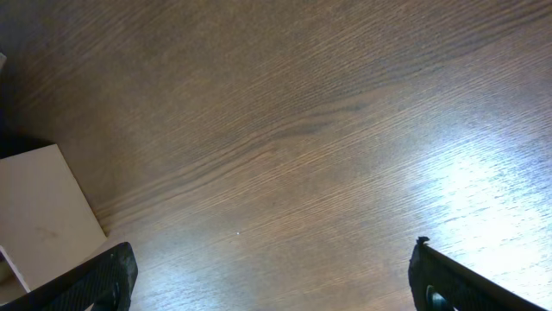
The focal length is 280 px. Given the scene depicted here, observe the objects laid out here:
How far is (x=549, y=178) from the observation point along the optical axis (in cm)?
27.1

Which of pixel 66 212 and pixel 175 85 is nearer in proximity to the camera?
pixel 175 85

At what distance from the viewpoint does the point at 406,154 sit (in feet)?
0.922

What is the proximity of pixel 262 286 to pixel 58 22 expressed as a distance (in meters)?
0.372

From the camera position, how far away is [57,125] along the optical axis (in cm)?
32.0

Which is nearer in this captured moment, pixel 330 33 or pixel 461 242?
pixel 330 33

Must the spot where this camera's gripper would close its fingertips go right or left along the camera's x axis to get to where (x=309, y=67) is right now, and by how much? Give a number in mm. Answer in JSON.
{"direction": "right", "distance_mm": 34}

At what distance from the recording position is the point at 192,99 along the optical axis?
29.2cm

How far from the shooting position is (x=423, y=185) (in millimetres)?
288

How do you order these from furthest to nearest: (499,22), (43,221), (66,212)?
(66,212) → (43,221) → (499,22)

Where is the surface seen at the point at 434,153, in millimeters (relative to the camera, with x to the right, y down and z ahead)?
(160, -1, 277)

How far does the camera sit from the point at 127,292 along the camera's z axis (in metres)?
0.090

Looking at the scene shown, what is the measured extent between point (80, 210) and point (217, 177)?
0.574 ft

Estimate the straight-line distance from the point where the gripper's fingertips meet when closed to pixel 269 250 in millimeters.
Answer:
252

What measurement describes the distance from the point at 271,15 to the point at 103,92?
7.79 inches

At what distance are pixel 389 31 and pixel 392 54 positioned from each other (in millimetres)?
21

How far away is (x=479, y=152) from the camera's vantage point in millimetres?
272

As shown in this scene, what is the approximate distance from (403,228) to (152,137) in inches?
11.58

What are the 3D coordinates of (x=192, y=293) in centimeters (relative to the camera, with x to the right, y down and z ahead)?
(-10.7, 18.4, 36.9)

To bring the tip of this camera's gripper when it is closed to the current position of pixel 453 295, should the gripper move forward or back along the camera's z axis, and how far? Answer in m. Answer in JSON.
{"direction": "back", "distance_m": 0.022}

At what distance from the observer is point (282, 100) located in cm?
28.1

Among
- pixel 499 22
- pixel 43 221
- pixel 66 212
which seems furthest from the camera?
pixel 66 212

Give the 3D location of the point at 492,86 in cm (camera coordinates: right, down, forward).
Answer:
(20.0, -6.2, 25.4)

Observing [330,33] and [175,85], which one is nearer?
[330,33]

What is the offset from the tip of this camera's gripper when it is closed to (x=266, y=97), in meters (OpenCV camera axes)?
(-0.007, -0.092, 0.187)

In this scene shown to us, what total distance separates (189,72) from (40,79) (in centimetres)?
17.4

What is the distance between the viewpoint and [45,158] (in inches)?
12.13
